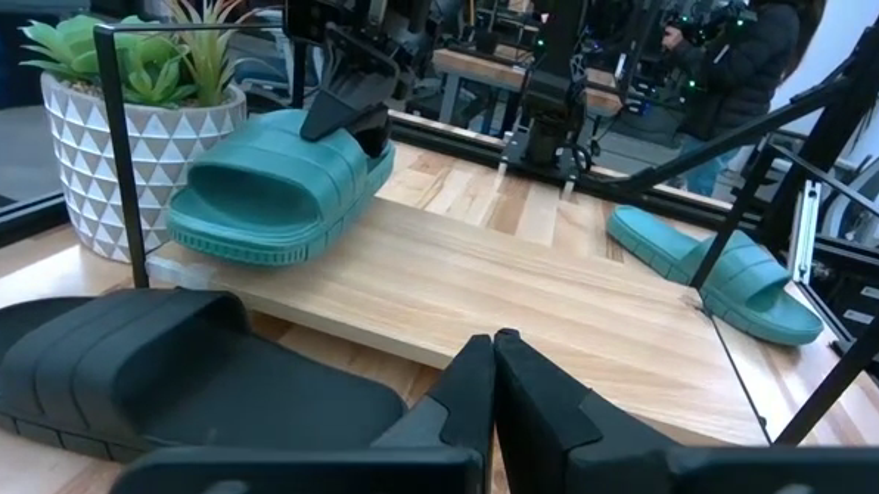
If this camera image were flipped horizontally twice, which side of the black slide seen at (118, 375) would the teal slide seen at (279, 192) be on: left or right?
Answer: right
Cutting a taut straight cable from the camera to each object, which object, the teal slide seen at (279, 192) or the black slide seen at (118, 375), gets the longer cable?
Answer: the teal slide
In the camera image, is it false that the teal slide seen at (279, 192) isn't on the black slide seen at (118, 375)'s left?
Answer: no
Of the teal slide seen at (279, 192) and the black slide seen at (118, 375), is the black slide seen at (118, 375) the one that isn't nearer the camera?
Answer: no
